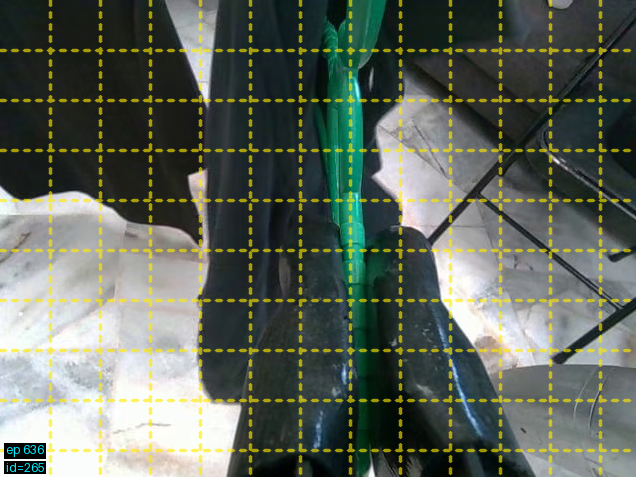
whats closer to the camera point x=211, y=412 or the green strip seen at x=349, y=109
The green strip seen at x=349, y=109.

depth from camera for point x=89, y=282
Roughly 31.4 inches.

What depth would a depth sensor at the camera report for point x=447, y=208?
Roughly 42.9 inches.

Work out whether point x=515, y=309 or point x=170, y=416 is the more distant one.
Point x=515, y=309.

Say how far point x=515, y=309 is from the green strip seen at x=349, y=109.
Roughly 40.7 inches.

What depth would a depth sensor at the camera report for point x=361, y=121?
Roughly 4.4 inches.

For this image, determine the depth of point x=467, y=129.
Roughly 49.8 inches.

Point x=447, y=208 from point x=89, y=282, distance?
Roughly 34.8 inches.

